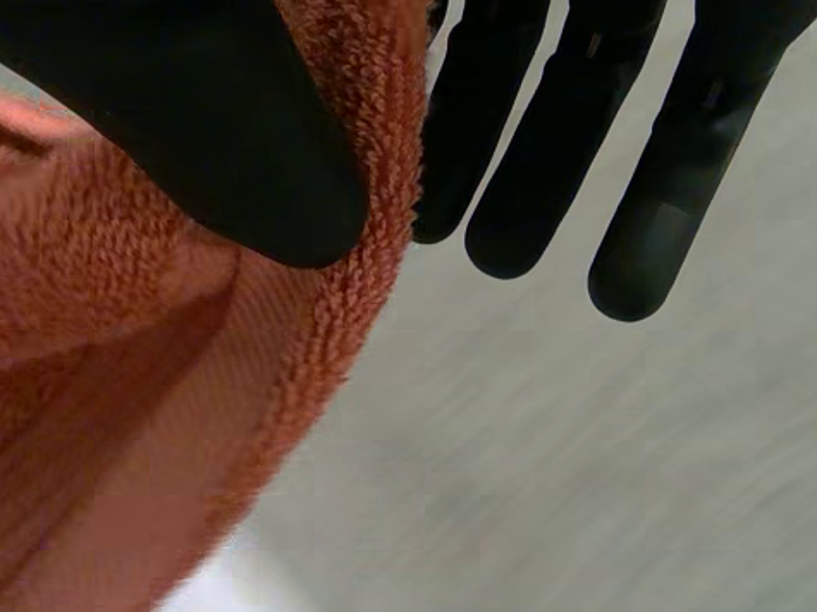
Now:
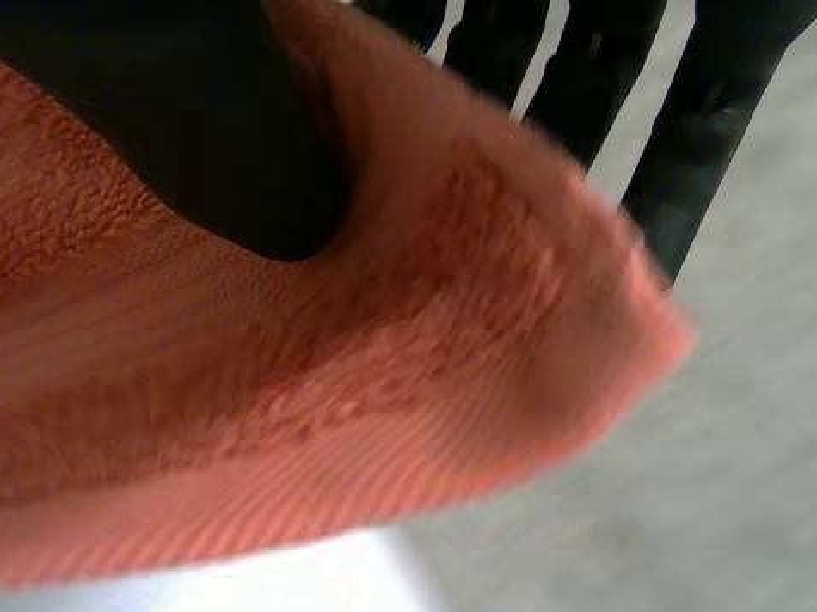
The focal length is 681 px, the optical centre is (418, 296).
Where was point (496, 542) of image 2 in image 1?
[348, 539]
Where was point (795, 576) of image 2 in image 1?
[624, 508]
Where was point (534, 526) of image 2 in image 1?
[381, 516]
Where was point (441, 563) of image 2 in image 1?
[299, 572]
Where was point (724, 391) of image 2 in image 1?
[530, 348]
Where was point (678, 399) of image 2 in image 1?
[491, 364]
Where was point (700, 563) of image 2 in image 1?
[539, 515]
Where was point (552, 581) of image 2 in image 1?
[408, 565]
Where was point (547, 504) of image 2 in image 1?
[390, 491]
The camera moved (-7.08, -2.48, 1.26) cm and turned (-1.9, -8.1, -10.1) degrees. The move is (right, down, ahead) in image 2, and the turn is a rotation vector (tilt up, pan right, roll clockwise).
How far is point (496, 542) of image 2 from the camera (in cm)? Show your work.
In image 1: (348, 539)
Lens distortion: small
Corrected for the turn = (348, 539) rotated by (1.9, 8.1, 10.1) degrees = (406, 505)
Disparity in x = 406 − 496 = -90 px
Pixels from centre = 406 − 418 = -12 px
Depth = (focal length × move right − pixels from centre × move ahead) ÷ disparity = (681 × (-7.08) − (-12) × 1.26) ÷ (-90) = (-4821.48 − (-15.12)) ÷ (-90) = -4806.36 ÷ (-90) = 53.4 cm
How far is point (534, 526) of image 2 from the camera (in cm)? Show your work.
In image 1: (381, 516)
Lens distortion: small
Corrected for the turn = (381, 516) rotated by (1.9, 8.1, 10.1) degrees = (441, 490)
Disparity in x = 441 − 534 = -93 px
Pixels from centre = 441 − 418 = 23 px
Depth = (focal length × move right − pixels from centre × move ahead) ÷ disparity = (681 × (-7.08) − 23 × 1.26) ÷ (-93) = (-4821.48 − 28.98) ÷ (-93) = -4850.46 ÷ (-93) = 52.2 cm
